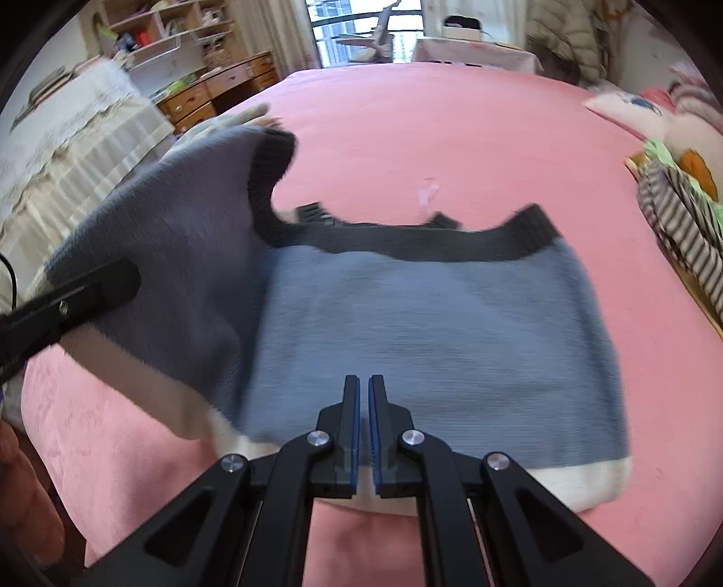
Q1. In this image, is the spot at pixel <476, 145> over 60 cm away from the camera? Return a boolean.
A1. False

Q2. Is the spot at pixel <584, 427> or is the spot at pixel <231, 92> the farther one from the camera?
A2. The spot at pixel <231, 92>.

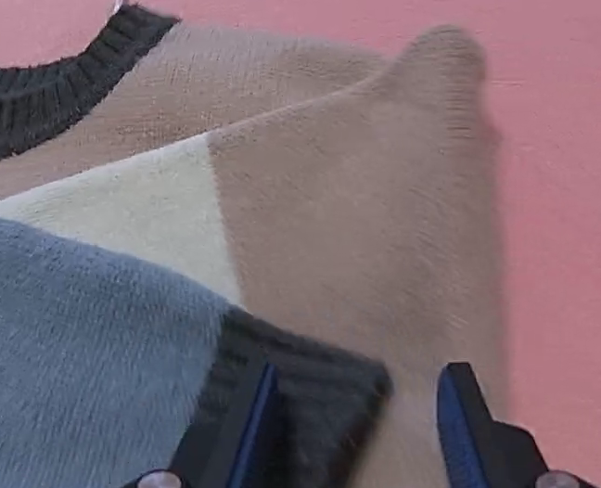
Q3. In this image, is the spot at pixel <164, 484> over 4 cm away from the camera? Return a boolean.
A3. True

Q4. Is the spot at pixel <524, 328> or is the spot at pixel <225, 4> the farther one from the camera?
A4. The spot at pixel <225, 4>.

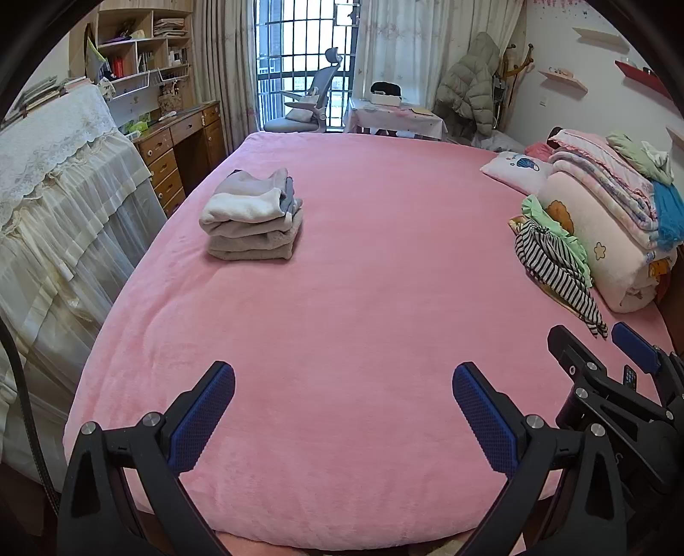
Q5. In this image, is the spot at pixel <456, 118> over 100 cm away from the camera? Return a boolean.
A5. True

Q6. Is the spot at pixel <467, 170> or is the spot at pixel <325, 218> the farther one from the camera?
A6. The spot at pixel <467, 170>.

